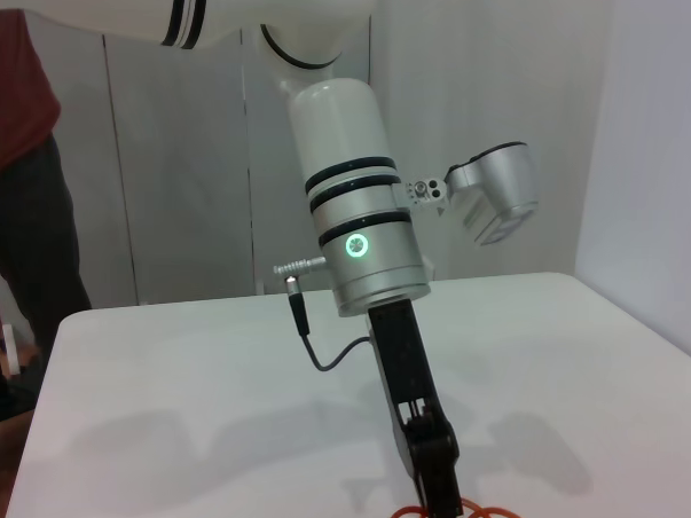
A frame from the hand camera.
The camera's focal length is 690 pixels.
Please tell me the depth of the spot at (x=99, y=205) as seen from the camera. 1.86 m.
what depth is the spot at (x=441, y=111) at 1.37 m.
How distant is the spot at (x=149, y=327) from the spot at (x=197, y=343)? 0.06 m.
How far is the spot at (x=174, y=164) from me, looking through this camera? 1.85 m.
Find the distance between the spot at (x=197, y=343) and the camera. 0.68 m.
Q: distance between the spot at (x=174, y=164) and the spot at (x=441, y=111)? 0.80 m.
